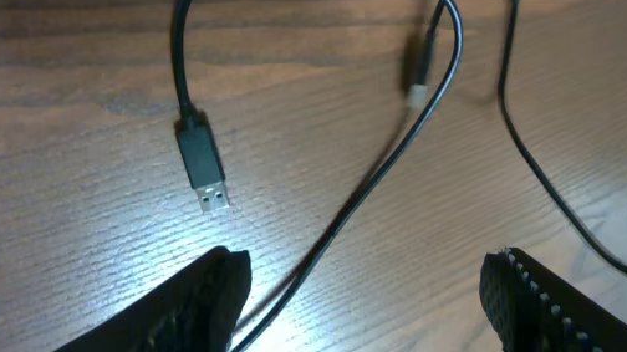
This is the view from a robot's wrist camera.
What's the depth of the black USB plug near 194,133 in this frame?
I'd say 18.3 cm.
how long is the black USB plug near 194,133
4.5 cm.
